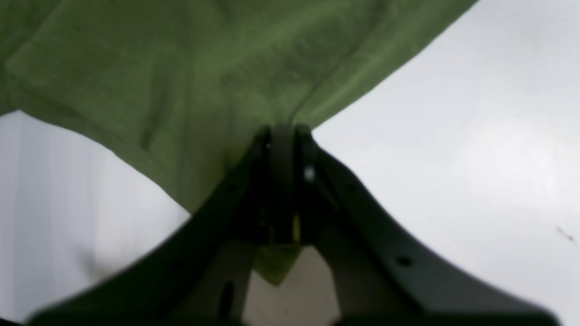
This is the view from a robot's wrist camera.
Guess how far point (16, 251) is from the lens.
The distance from the camera to point (16, 251) is 19.2 centimetres.
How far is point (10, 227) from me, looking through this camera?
Point (10, 227) sits 19.2 centimetres from the camera.
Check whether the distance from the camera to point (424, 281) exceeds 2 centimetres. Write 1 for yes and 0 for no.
1
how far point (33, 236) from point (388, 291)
The Euclidean distance from point (33, 236) to point (388, 291) measures 23.3 centimetres.
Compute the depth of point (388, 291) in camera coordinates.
From the viewpoint of this photo, point (388, 291) is 5.6 centimetres away.
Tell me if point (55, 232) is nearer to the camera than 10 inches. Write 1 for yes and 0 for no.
1
